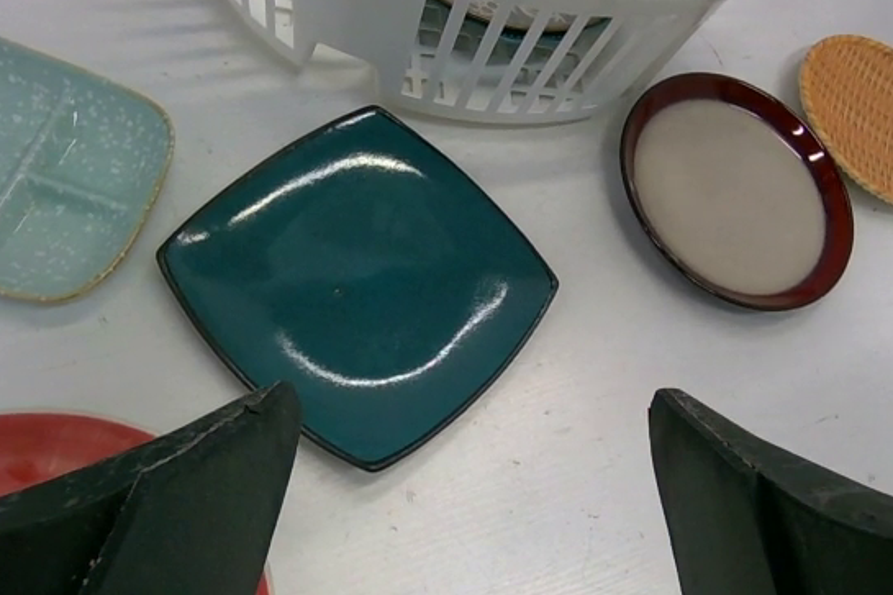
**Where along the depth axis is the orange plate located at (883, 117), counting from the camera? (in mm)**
around 572mm

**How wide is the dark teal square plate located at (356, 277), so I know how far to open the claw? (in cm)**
around 18.5cm

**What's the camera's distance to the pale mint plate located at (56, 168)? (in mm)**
around 349mm

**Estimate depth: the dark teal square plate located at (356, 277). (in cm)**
around 37.2cm

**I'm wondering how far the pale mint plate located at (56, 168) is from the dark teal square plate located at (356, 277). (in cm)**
around 17.3cm

